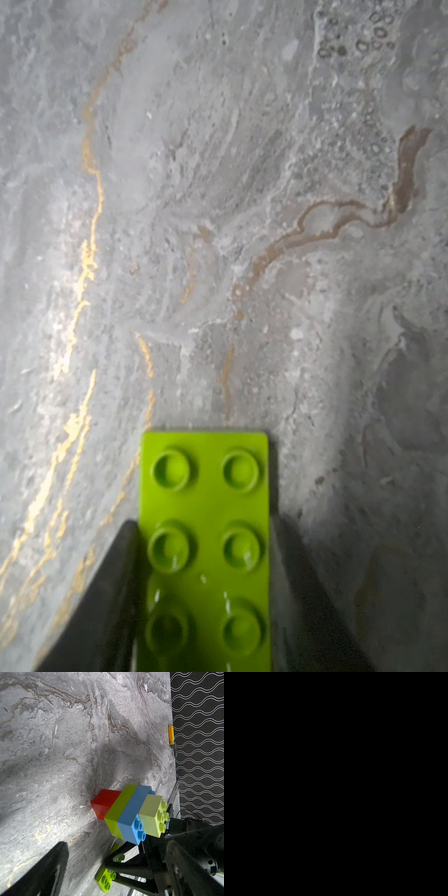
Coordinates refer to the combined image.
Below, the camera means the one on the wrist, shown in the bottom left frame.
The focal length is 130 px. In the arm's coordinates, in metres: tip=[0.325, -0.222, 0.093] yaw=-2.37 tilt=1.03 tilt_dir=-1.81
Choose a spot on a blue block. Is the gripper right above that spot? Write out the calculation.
Blue block: at (127, 813)
Spot straight below the gripper: (58, 825)
Gap right in the image ≈ 0.048 m
Gap up in the image ≈ 0.012 m
Image right, in the arm's axes = (cos(yaw), sin(yaw)) = (cos(-2.37), sin(-2.37)) = (-0.717, -0.697)
Image up, in the arm's axes = (-sin(yaw), cos(yaw)) = (0.697, -0.717)
Move = gap right * image right + gap up * image up = 0.048 * (-0.717, -0.697) + 0.012 * (0.697, -0.717) = (-0.026, -0.042) m
New position = tip + move = (0.325, -0.222) + (-0.026, -0.042) = (0.299, -0.264) m
Length of the move = sqrt((-0.026)^2 + (-0.042)^2) = 0.049 m
Lined up (within 0.02 m)? 0.049 >= 0.02, so no
